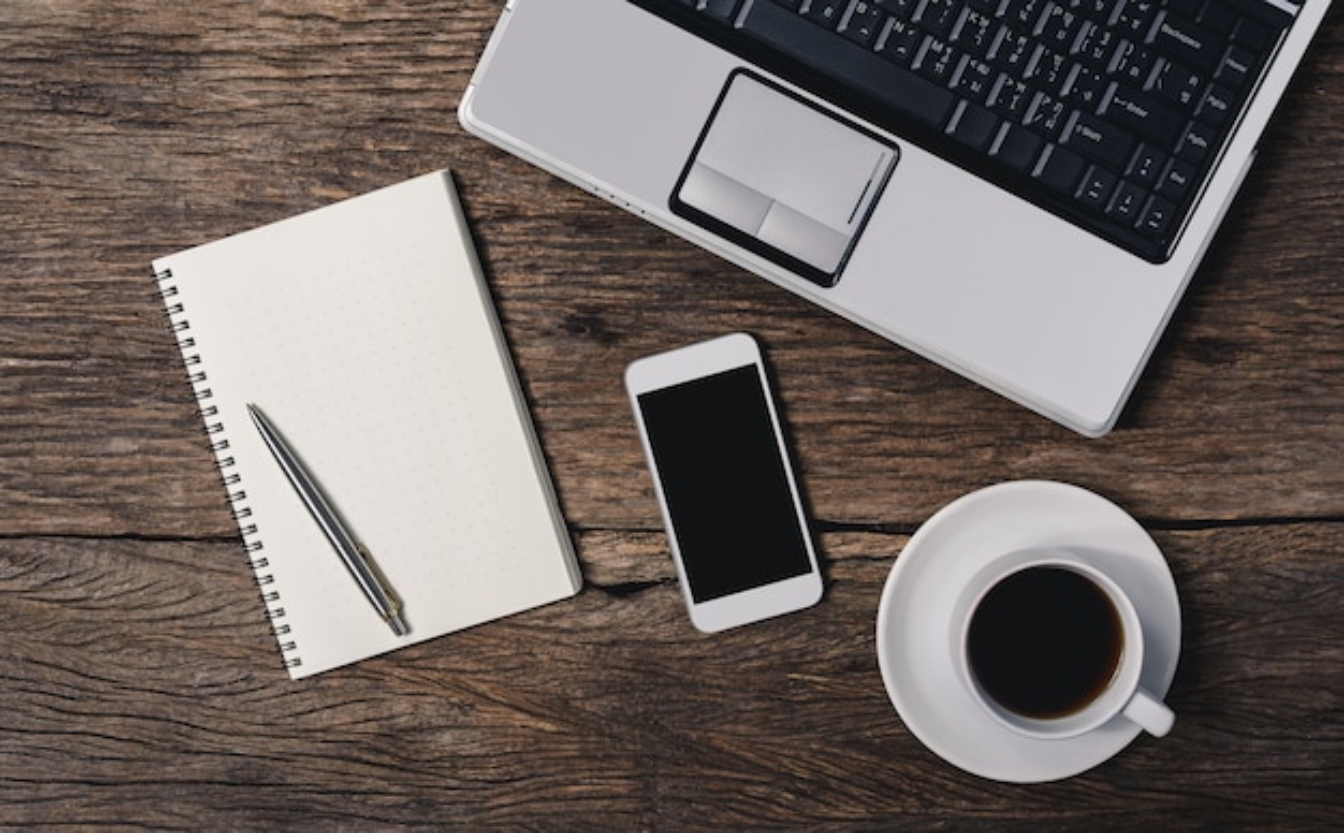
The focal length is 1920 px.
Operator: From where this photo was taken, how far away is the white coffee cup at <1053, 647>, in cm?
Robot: 90.2
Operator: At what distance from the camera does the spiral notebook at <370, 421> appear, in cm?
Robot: 92.4
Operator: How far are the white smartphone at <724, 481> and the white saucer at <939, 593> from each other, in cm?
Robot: 11.5
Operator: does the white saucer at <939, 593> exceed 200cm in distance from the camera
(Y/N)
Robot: N
